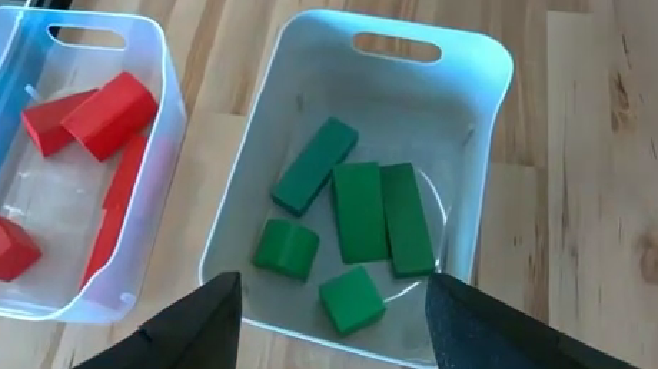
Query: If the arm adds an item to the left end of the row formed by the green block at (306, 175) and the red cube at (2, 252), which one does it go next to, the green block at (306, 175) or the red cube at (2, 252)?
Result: the red cube
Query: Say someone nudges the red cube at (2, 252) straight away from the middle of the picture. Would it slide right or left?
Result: left
